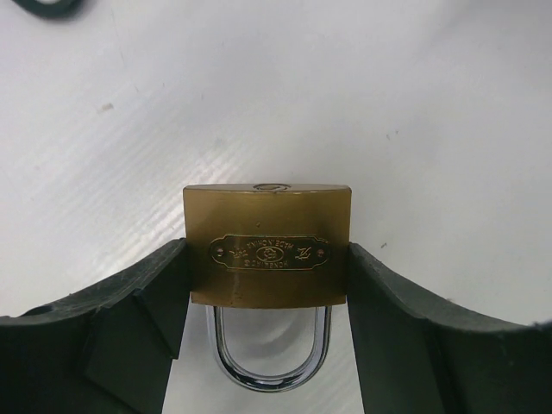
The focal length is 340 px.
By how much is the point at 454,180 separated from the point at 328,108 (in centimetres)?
8.8

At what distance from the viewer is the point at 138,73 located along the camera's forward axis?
18.0 centimetres

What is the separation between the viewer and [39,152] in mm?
173

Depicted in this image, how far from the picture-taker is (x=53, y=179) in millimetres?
173

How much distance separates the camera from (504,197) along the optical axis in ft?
0.672

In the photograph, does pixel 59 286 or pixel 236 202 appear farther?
pixel 59 286

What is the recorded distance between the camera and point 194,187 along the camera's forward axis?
0.444ft

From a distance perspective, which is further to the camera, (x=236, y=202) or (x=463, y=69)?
(x=463, y=69)

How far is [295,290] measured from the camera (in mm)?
137

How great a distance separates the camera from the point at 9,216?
170mm

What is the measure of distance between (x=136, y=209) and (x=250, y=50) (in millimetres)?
107

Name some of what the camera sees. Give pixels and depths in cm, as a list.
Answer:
- brass padlock (269, 233): 13.1 cm

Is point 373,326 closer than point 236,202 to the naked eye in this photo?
Yes

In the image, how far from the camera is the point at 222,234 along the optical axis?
13.3 centimetres

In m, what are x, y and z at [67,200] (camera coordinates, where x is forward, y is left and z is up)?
(0.174, 0.110, 0.005)

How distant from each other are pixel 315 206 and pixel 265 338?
0.093 m

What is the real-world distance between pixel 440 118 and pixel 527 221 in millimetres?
84

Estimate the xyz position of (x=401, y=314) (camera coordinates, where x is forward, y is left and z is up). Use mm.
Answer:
(76, -28, -24)
